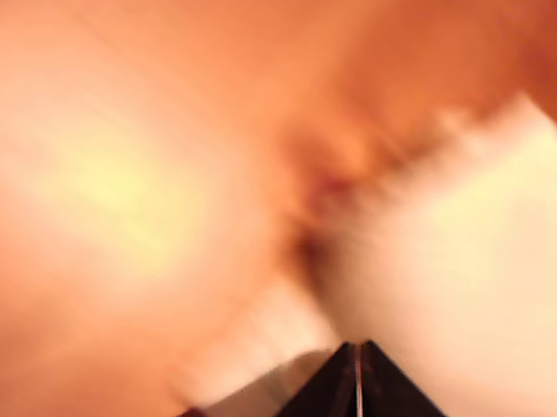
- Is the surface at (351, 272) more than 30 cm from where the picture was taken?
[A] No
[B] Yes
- [A] No
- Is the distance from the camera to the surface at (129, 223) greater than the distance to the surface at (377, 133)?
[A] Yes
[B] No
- [B] No
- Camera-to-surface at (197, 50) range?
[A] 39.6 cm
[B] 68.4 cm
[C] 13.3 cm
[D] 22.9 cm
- [C] 13.3 cm
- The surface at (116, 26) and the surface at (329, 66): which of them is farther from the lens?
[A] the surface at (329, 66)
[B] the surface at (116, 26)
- [A] the surface at (329, 66)
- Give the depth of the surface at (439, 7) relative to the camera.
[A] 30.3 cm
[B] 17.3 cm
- [B] 17.3 cm
